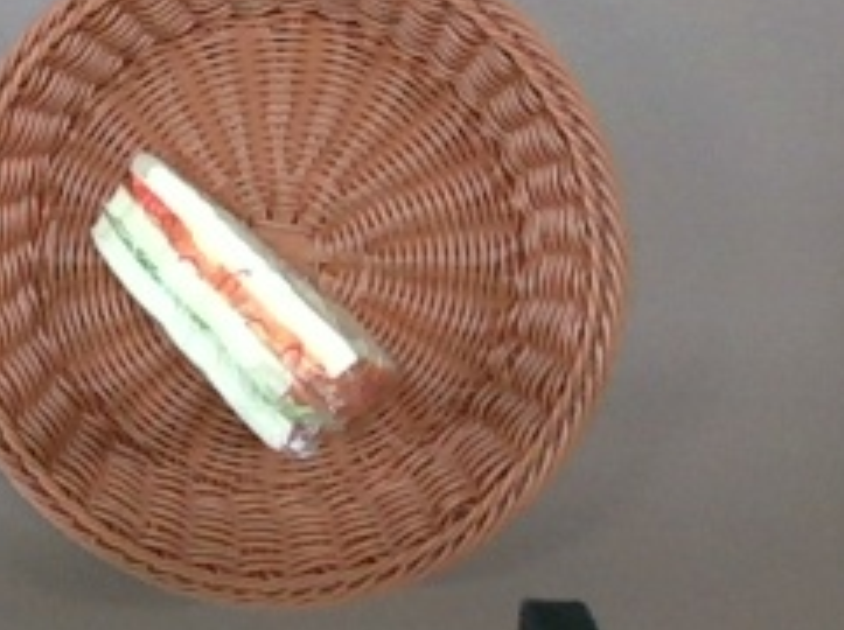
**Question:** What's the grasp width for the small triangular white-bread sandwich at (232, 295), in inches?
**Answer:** About 2.0 inches, judging by the image.

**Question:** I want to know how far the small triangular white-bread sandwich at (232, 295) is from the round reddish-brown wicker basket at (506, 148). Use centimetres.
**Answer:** 15.4 centimetres or so.

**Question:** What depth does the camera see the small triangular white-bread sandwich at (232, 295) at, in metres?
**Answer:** It's about 0.538 metres away.

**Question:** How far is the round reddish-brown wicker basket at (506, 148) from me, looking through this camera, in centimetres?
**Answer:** The depth is 61.0 centimetres.

